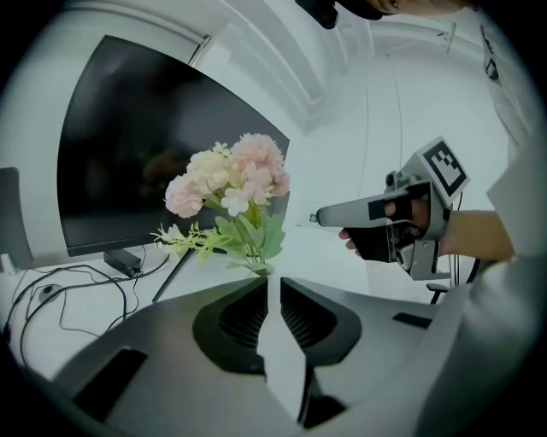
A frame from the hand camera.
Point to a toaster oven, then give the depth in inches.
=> I don't see any toaster oven in this image.
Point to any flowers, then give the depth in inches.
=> (x=235, y=193), 4 inches
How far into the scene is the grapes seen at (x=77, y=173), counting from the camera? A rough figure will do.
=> I don't see any grapes in this image.
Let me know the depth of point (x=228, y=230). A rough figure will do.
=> Roughly 6 inches.
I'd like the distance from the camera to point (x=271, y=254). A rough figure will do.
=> The depth is 6 inches.
